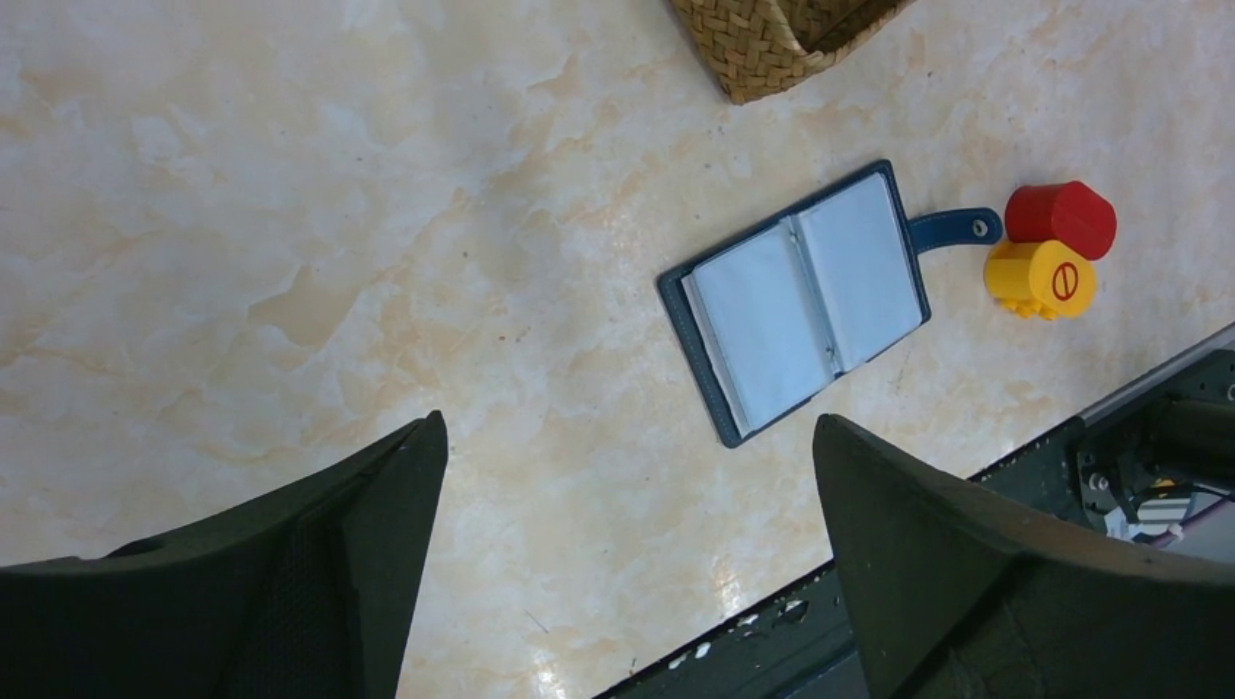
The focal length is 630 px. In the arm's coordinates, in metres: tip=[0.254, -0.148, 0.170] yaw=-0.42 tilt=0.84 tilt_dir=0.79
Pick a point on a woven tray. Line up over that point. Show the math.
Woven tray: at (769, 42)
Where the gripper would land: (503, 360)
Offset right in the image ≈ 0.104 m
Offset up in the image ≈ 0.137 m
Image right, in the arm's axes = (cos(yaw), sin(yaw)) = (cos(-0.42), sin(-0.42)) = (0.913, -0.408)
Image up, in the arm's axes = (-sin(yaw), cos(yaw)) = (0.408, 0.913)
Move = offset right * image right + offset up * image up = 0.104 * (0.913, -0.408) + 0.137 * (0.408, 0.913) = (0.151, 0.083) m
New position = tip + move = (0.254, -0.148) + (0.151, 0.083) = (0.405, -0.065) m
Distance to move = sqrt(0.151^2 + 0.083^2) = 0.172 m
Lined up already (within 0.02 m)? 0.172 >= 0.02, so no
